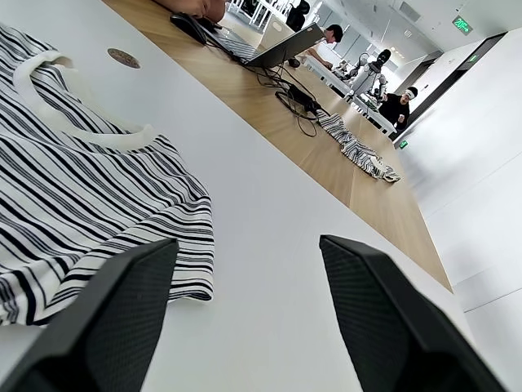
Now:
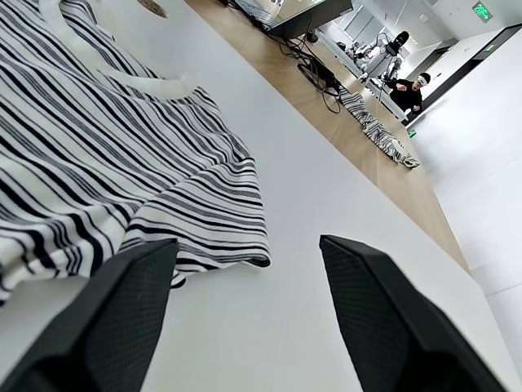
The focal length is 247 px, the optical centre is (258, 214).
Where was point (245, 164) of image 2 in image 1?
[200, 203]
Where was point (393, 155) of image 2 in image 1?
[371, 172]
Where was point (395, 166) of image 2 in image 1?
[374, 182]
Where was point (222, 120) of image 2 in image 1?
[181, 163]
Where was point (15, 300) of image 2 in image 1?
out of view
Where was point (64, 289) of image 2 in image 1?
[13, 332]
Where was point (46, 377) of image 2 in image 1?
on the gripper
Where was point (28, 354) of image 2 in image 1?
on the gripper
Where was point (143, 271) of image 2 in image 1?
on the gripper
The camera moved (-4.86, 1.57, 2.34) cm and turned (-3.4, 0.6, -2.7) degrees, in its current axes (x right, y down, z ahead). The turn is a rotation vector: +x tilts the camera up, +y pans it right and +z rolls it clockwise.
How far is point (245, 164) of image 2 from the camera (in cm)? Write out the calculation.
In image 1: (200, 203)
Lens distortion: small
Without the rotation = (200, 203) rotated by (3.4, -0.6, 2.7) degrees = (198, 185)
Parallax in x = 198 - 245 = -47 px
Pixels from centre = 198 - 258 = -60 px
Depth = (focal length × move right - pixels from centre × move ahead) / parallax = (247 × (-4.86) - (-60) × 2.34) / (-47) = (-1200.42 - (-140.4)) / (-47) = -1060.02 / (-47) = 22.6 cm
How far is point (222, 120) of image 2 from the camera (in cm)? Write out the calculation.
In image 1: (181, 163)
Lens distortion: small
Without the rotation = (181, 163) rotated by (3.4, -0.6, 2.7) degrees = (180, 144)
Parallax in x = 180 - 222 = -42 px
Pixels from centre = 180 - 258 = -78 px
Depth = (focal length × move right - pixels from centre × move ahead) / parallax = (247 × (-4.86) - (-78) × 2.34) / (-42) = (-1200.42 - (-182.52)) / (-42) = -1017.9 / (-42) = 24.2 cm
